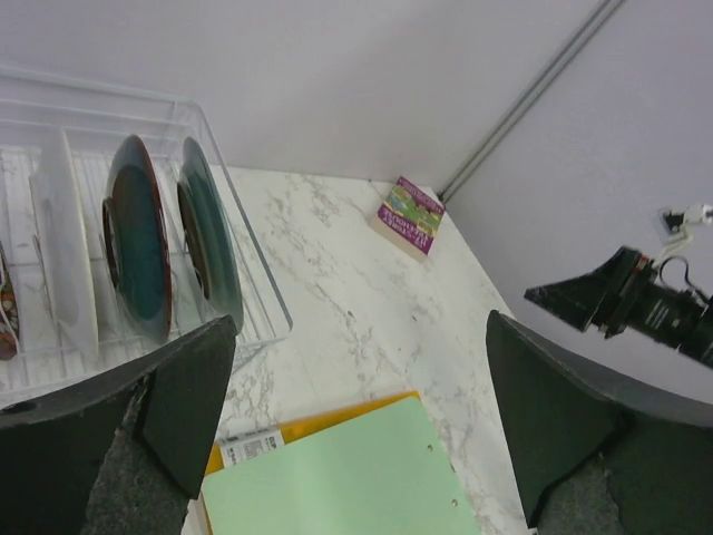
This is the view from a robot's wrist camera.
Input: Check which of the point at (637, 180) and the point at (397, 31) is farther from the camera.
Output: the point at (637, 180)
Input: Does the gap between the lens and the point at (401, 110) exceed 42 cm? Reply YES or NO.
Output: YES
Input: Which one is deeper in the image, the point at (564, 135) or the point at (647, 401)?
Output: the point at (564, 135)
